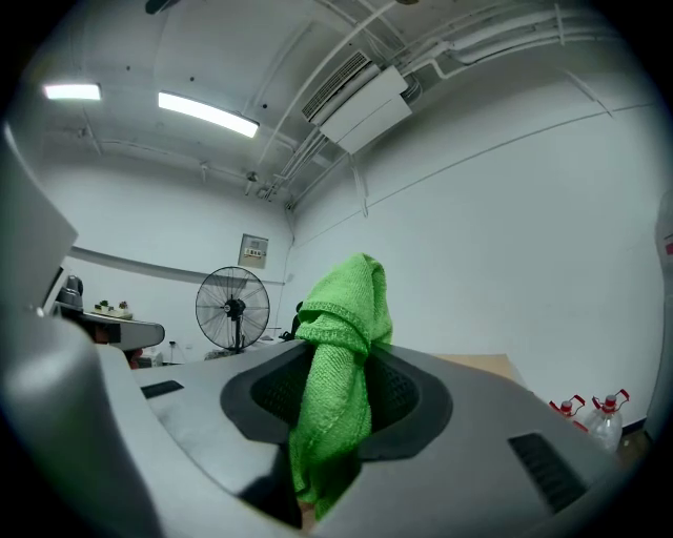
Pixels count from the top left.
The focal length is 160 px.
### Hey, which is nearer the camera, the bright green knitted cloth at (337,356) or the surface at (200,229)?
the bright green knitted cloth at (337,356)

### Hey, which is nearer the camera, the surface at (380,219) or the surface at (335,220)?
the surface at (380,219)

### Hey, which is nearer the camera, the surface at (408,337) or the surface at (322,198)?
the surface at (408,337)

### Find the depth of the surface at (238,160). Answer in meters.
approximately 1.92 meters

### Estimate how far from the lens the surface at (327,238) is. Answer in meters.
approximately 2.07 meters

